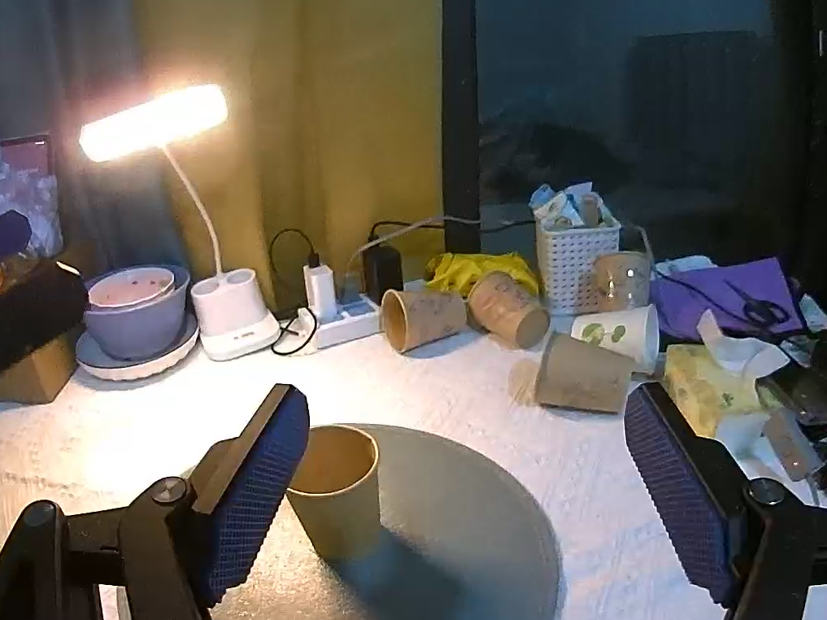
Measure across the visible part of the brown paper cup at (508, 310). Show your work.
Real span ≈ 6.2 cm
Opposite edges: (491, 331), (526, 290)
Span in the image = √((526 − 491)² + (331 − 290)²) = 54 px
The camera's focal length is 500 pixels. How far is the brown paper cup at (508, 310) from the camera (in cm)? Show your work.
Depth = focal length × real span / span in the image = 500 × 6.2 / 54 = 57.4 cm
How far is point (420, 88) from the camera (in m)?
0.574
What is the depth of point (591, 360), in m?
0.430
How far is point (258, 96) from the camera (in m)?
0.542
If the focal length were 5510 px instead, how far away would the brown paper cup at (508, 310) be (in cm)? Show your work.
Depth = focal length × real span / span in the image = 5510 × 6.2 / 54 = 632.6 cm
